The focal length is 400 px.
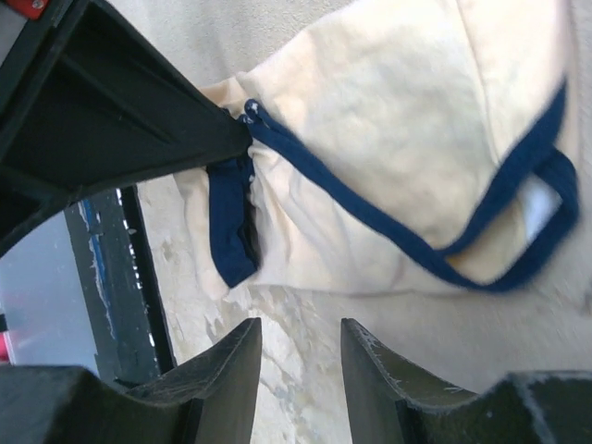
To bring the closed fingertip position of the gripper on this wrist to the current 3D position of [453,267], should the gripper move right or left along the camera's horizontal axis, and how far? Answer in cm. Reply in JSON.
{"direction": "right", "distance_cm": 4.8}

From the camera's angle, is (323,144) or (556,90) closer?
(556,90)

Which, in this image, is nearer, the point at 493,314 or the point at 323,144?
the point at 493,314

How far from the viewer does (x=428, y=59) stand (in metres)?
0.12

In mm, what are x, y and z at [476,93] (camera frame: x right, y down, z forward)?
(51, -36, 113)

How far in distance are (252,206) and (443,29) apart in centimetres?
11.1

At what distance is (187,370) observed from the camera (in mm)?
89

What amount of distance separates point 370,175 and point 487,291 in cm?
5.8

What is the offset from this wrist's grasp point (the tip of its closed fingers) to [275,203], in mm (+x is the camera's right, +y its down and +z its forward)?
(-10, -46, 36)

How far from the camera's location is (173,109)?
0.16 metres

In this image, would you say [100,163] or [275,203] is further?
[275,203]

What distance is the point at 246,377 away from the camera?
0.11 m

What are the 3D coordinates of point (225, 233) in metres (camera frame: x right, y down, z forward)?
(-0.032, 0.005, 0.181)

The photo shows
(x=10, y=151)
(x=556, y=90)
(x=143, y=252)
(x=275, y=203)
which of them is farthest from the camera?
(x=143, y=252)

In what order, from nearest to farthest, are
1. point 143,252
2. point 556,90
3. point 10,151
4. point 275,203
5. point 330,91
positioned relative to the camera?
point 556,90 < point 10,151 < point 330,91 < point 275,203 < point 143,252

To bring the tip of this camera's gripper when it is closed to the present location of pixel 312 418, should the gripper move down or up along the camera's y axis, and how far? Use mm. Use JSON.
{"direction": "down", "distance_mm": 62}

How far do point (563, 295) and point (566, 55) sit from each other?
0.216 ft

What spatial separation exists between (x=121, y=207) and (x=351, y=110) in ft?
0.69

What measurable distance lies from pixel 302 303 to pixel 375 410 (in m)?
0.11

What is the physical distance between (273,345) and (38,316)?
0.44 meters

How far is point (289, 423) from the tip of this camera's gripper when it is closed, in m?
0.10

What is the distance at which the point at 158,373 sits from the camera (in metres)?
0.31

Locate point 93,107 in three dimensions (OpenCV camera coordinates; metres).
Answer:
(-0.069, -0.039, 0.139)

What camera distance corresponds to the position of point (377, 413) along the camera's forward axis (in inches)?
2.89

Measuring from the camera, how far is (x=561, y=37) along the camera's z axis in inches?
3.82

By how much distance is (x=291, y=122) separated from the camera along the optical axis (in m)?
0.17

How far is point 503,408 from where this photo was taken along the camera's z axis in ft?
0.12
